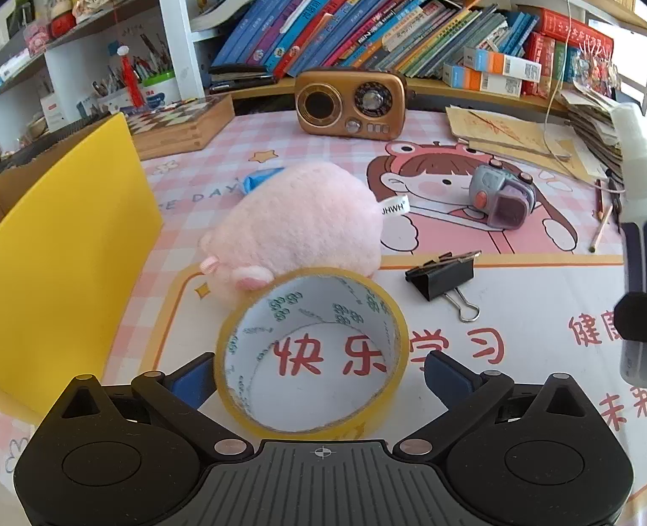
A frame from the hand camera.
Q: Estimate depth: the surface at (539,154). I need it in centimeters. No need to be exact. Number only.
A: 34
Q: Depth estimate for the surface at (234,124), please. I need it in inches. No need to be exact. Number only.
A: 18
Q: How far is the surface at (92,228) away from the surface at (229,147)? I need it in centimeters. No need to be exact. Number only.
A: 26
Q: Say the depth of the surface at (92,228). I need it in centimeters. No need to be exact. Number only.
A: 17
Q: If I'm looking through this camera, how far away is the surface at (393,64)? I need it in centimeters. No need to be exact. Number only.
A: 49
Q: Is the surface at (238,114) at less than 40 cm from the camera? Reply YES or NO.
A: NO
